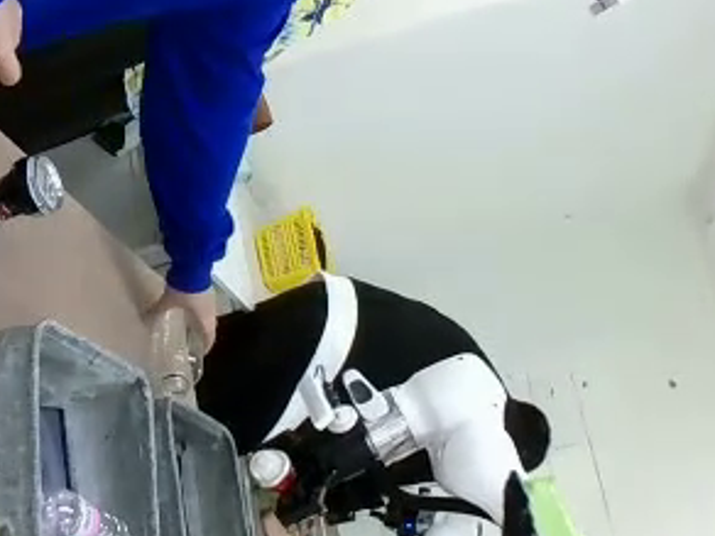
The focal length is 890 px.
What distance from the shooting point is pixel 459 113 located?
2.857m

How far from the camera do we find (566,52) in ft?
8.720

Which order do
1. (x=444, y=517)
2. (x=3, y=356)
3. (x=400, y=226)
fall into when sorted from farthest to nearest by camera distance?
(x=400, y=226) → (x=444, y=517) → (x=3, y=356)

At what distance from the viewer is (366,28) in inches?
93.98

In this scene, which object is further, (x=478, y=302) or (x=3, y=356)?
(x=478, y=302)

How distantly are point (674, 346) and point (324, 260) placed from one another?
5.697 feet

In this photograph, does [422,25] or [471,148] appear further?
[471,148]

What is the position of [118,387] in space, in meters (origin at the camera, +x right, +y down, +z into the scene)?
(-0.256, 0.130, 0.929)

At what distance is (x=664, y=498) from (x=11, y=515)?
10.896 ft

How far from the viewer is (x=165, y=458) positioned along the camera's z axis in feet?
3.320

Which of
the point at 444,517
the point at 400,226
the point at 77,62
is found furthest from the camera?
the point at 400,226

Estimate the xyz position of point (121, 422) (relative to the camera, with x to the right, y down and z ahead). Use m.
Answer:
(-0.256, 0.170, 0.937)

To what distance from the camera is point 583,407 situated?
11.945ft

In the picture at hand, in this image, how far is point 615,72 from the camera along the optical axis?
2804 mm

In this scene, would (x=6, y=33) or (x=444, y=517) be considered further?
(x=444, y=517)

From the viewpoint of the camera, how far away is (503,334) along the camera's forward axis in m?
3.799

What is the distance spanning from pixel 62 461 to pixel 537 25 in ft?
6.726

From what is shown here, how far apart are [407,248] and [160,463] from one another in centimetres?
272.9

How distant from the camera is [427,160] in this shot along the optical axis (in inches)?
121.21

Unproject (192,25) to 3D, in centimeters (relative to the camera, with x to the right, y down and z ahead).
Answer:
(-18.1, -27.4, 96.1)

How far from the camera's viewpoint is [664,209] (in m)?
3.827

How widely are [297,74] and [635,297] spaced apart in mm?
1965

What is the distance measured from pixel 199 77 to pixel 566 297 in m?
3.018
